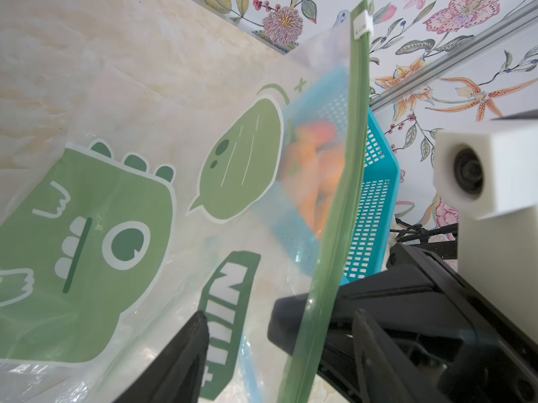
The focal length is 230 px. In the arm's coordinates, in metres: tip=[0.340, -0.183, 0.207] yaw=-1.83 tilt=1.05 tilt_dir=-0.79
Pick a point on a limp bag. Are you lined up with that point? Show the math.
Limp bag: at (153, 230)
Where the gripper would land if it went straight down: (155, 306)
Gap right in the image ≈ -0.015 m
Gap up in the image ≈ 0.072 m
Image right, in the arm's axes = (cos(yaw), sin(yaw)) = (cos(-1.83), sin(-1.83)) = (-0.256, -0.967)
Image up, in the arm's axes = (-sin(yaw), cos(yaw)) = (0.967, -0.256)
Move = gap right * image right + gap up * image up = -0.015 * (-0.256, -0.967) + 0.072 * (0.967, -0.256) = (0.073, -0.004) m
Goal = tip + move = (0.340, -0.183) + (0.073, -0.004) = (0.413, -0.187) m
Length of the move = sqrt(0.073^2 + (-0.004)^2) = 0.073 m
Lined up (within 0.02 m)? 0.073 >= 0.02, so no
